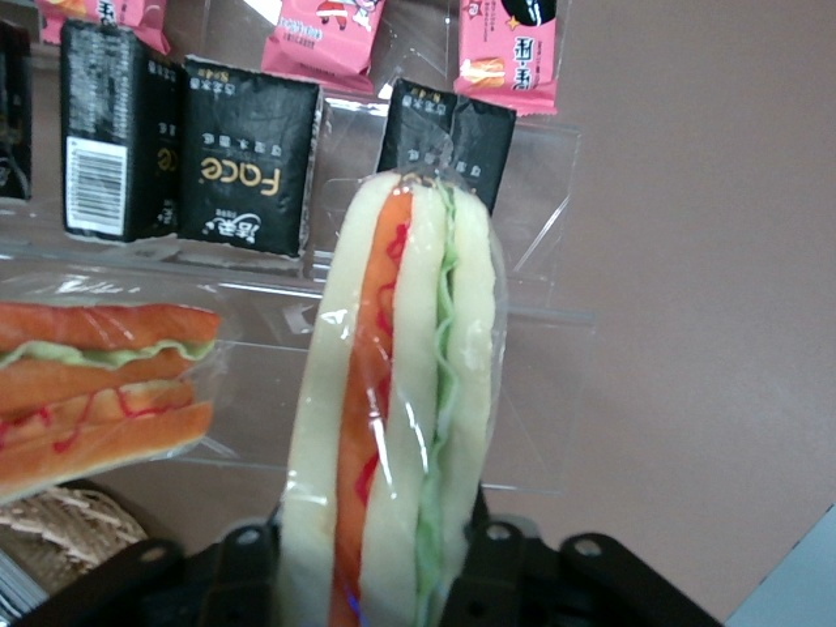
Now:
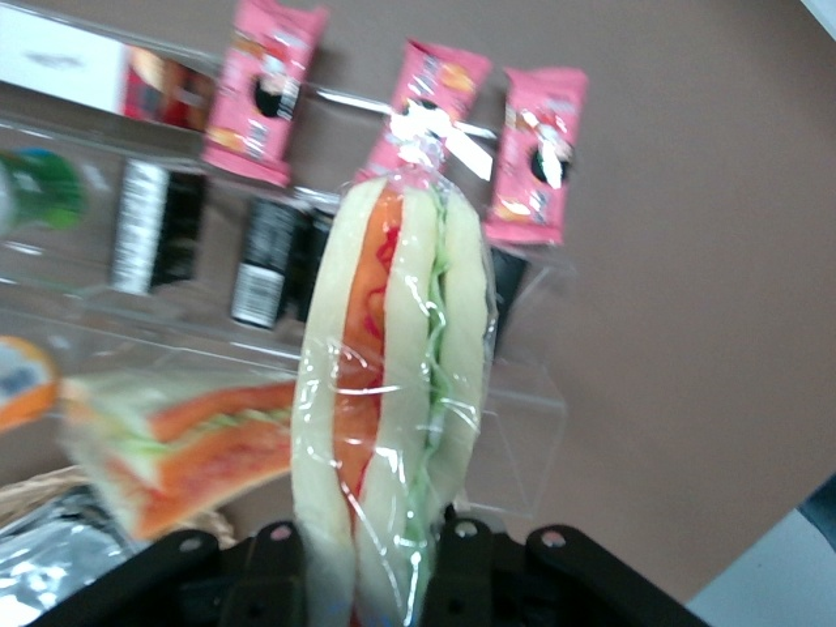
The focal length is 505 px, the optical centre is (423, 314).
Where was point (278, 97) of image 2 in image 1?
out of view
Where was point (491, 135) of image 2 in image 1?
out of view
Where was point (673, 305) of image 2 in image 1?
[709, 203]
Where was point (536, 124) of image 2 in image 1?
out of view
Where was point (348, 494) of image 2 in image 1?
moved
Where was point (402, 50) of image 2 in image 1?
out of view
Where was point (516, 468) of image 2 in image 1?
[530, 438]
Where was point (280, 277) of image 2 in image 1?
[128, 154]
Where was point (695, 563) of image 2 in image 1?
[768, 536]
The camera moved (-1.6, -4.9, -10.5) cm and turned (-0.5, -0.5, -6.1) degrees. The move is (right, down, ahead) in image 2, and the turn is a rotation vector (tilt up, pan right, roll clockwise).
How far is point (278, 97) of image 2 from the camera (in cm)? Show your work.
In image 1: out of view, so can't triangulate
Depth by eye ≈ 33.6 cm
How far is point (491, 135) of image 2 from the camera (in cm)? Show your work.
In image 1: out of view, so can't triangulate
Depth by eye ≈ 40.5 cm
